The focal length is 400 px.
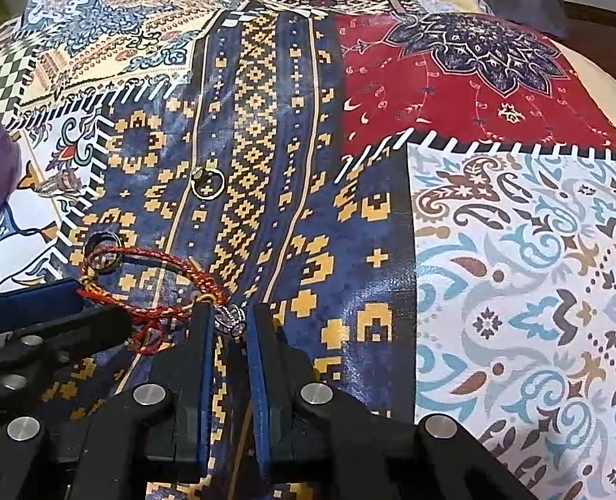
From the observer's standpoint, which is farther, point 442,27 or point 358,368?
point 442,27

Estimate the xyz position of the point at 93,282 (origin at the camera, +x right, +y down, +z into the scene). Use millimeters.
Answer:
(-105, 18, 180)

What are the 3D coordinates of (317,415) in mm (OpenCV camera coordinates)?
(3, 33, 76)

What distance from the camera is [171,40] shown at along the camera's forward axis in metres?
0.252

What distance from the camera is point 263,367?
0.297 ft

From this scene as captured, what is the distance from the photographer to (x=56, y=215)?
0.199 meters

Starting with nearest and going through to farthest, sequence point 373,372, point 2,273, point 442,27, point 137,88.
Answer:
point 373,372, point 2,273, point 442,27, point 137,88

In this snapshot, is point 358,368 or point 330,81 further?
point 330,81

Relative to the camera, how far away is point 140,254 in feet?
0.612

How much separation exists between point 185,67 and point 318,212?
0.475ft

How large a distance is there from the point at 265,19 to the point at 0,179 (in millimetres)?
212

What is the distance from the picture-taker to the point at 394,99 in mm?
176

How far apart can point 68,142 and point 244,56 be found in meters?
0.136

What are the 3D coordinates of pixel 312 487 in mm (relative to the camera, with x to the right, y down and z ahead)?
(4, 66, 98)

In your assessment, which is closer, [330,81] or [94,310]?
[94,310]

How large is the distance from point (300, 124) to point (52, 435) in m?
0.192

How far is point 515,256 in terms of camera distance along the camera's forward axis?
0.111 metres

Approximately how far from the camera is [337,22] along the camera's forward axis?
0.236 meters

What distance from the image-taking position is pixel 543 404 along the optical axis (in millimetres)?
98

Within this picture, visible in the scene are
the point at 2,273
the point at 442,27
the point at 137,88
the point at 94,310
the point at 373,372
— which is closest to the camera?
the point at 373,372

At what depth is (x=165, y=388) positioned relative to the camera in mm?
78

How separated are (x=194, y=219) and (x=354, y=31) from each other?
0.157 m

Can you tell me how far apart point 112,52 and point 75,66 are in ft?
0.106
